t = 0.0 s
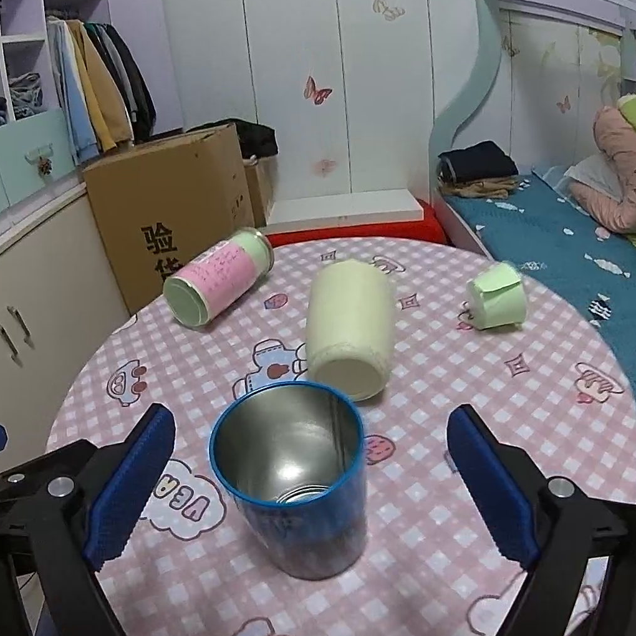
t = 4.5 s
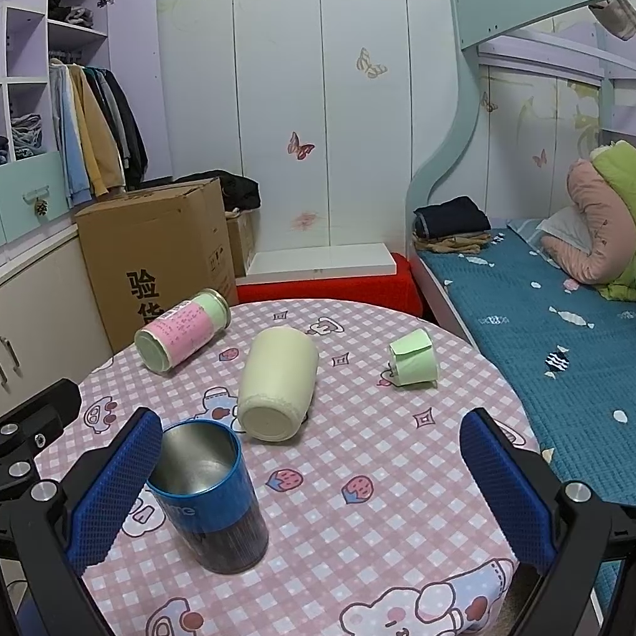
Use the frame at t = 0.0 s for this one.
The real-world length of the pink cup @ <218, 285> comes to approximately 147 millimetres.
